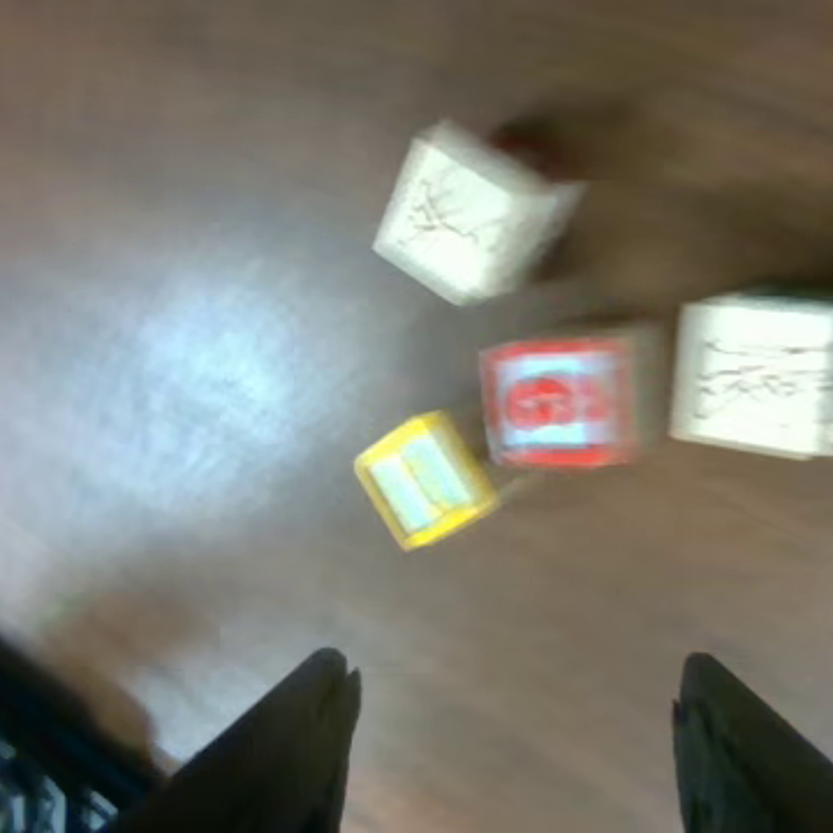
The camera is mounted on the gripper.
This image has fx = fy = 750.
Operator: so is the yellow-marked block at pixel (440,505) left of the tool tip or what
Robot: yes
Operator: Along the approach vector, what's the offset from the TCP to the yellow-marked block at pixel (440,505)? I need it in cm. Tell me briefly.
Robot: 11.1cm more.
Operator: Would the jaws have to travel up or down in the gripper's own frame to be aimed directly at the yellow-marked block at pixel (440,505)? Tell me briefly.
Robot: You'd move down.
